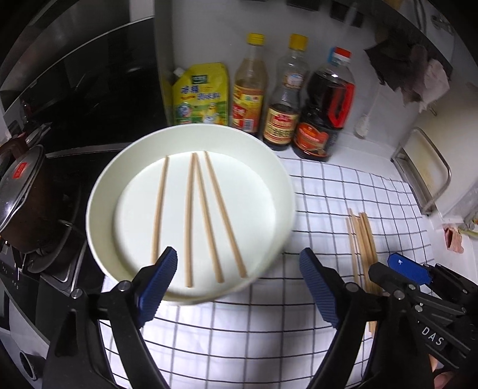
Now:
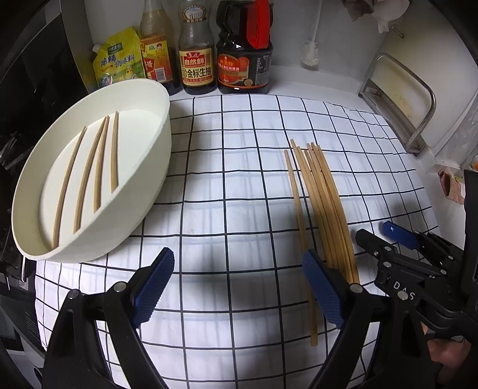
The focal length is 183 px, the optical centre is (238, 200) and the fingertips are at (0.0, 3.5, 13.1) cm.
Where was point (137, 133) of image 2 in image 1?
[238, 185]
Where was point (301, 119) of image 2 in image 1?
[356, 190]
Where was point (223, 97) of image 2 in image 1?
[303, 163]
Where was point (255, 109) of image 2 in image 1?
[326, 179]
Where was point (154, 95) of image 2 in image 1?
[258, 154]
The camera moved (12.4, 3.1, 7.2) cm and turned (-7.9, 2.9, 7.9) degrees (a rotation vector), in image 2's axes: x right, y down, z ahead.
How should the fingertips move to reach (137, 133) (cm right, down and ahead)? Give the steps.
Match in image 1: (238, 185)
Lens distortion: too large to triangulate
Estimated depth ≈ 22.1 cm
Right of the camera ≈ -14.4 cm
Down from the camera ≈ -9.6 cm
From the fingertips = (right, down, depth) − fingertips = (-14.4, -9.6, 22.1) − (0.0, 3.5, 13.1) = (-14.4, -13.1, 9.0) cm
Between the fingers? no
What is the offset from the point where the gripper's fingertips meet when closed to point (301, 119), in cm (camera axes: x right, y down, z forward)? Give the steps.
Match in image 1: (356, 190)
Lens distortion: too large to triangulate
Estimated depth ≈ 26.4 cm
Right of the camera ≈ 10.3 cm
Down from the camera ≈ -13.2 cm
From the fingertips = (right, down, depth) − fingertips = (10.3, -13.2, 26.4) − (0.0, 3.5, 13.1) = (10.3, -16.7, 13.3) cm
Between the fingers? no
